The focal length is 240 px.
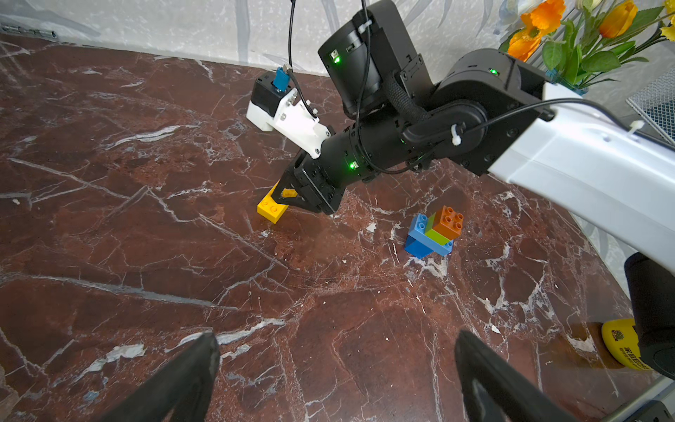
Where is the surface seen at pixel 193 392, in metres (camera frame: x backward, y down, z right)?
(-0.081, 0.059, -0.049)

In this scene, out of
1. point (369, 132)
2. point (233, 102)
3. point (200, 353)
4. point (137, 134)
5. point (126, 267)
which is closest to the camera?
point (200, 353)

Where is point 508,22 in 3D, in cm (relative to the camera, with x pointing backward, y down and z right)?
(-36.4, -26.9, 26.5)

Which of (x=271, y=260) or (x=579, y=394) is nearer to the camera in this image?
(x=271, y=260)

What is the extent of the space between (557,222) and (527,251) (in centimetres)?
16.7

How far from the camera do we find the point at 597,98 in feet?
1.97

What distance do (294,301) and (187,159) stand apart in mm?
257

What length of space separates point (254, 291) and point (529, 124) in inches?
12.46

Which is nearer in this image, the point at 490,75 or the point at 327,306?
the point at 490,75

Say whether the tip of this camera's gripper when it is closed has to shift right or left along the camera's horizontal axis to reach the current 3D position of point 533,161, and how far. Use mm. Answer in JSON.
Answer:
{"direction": "right", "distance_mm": 147}

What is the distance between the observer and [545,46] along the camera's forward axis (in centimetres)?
38.1

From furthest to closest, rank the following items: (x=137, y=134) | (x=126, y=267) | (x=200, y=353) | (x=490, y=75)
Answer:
(x=137, y=134)
(x=126, y=267)
(x=490, y=75)
(x=200, y=353)

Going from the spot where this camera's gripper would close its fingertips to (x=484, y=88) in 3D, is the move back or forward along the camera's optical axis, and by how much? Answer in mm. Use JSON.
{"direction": "forward", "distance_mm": 70}

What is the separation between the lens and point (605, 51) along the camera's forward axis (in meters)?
0.39

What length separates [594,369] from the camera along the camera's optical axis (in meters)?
0.40

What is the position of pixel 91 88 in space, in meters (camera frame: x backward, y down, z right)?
(-0.369, -0.177, -0.382)

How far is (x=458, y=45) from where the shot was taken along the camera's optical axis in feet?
2.05

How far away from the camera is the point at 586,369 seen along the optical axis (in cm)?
39.5

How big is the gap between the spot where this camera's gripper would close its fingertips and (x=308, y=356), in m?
0.23

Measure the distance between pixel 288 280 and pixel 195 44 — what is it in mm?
482

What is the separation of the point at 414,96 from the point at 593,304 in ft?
1.93

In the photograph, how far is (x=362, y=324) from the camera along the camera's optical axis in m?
0.32

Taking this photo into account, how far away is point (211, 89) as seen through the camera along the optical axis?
439 mm

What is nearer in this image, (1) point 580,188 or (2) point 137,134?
(1) point 580,188

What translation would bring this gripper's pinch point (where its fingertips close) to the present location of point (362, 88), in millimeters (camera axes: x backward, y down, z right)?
(-109, -148, 23)

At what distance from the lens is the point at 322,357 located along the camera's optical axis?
292 millimetres

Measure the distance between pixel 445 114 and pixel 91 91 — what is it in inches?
20.04
